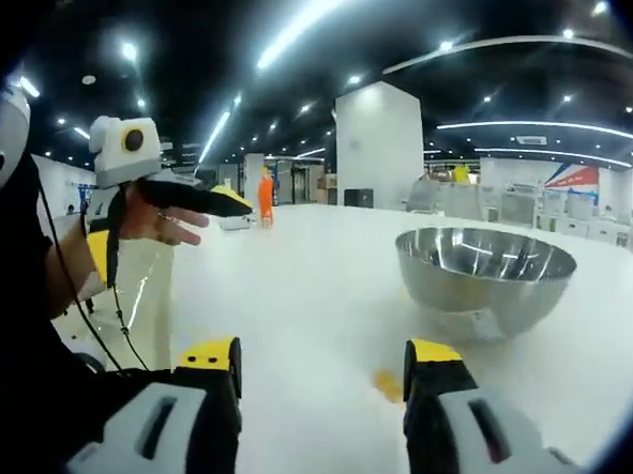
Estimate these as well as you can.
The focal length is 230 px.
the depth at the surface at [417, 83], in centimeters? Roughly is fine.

That's 279 centimeters.

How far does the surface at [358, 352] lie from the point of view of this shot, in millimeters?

Roughly 179 millimeters from the viewpoint.

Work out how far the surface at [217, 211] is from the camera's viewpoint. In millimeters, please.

The camera is 213 millimeters from the surface at [217, 211].

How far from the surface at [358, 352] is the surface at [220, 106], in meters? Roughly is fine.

About 4.84 meters.

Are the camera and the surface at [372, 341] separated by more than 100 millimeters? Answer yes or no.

yes

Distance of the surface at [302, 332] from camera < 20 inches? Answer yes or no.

yes

